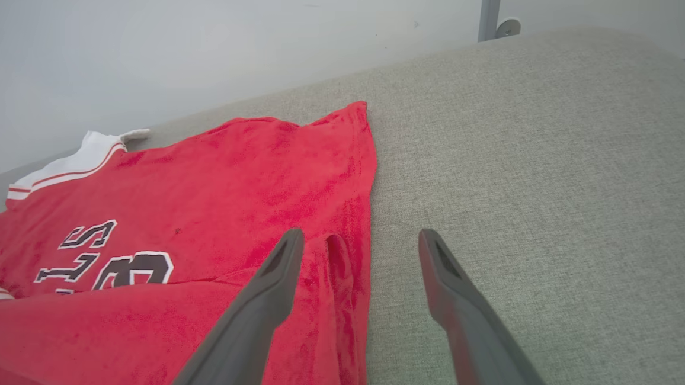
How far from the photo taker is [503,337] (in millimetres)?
66

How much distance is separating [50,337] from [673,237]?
1.268 ft

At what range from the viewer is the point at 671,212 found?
0.530 feet

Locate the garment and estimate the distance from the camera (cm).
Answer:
[214,209], 24.2 cm

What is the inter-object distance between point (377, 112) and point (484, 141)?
101mm

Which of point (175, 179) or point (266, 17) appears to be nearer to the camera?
point (175, 179)

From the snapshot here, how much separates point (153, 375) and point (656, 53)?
0.469m

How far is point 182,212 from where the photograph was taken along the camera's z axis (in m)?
0.250

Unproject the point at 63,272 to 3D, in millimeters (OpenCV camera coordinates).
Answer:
(-234, 67, 246)

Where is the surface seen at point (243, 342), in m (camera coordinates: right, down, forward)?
(-0.022, 0.033, 0.065)

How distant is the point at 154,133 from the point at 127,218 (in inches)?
5.81

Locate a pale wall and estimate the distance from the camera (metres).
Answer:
[214,32], 0.446 metres

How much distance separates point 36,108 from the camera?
0.525 meters

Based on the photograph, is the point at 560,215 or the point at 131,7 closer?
the point at 560,215

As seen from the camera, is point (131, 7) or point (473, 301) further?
point (131, 7)

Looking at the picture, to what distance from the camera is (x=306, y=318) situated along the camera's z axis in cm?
16.9

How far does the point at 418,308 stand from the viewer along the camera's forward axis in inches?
6.63

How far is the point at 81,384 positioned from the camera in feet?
0.534

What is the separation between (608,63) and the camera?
0.253 meters
